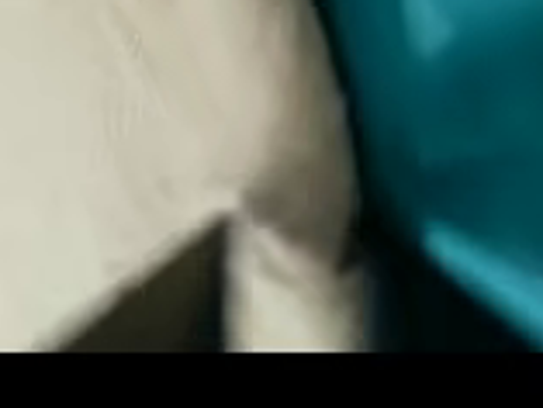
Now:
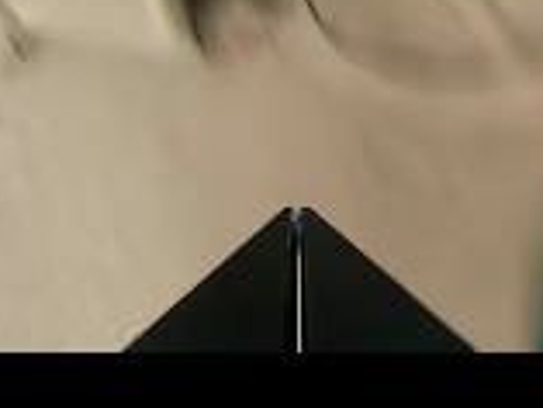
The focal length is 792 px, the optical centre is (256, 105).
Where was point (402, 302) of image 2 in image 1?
on the gripper
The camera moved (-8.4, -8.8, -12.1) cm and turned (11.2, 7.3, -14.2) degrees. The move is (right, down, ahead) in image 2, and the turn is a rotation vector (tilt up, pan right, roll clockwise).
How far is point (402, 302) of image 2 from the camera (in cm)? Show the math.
In image 1: it moves with the camera, so can't triangulate
Estimated depth ≈ 12.2 cm
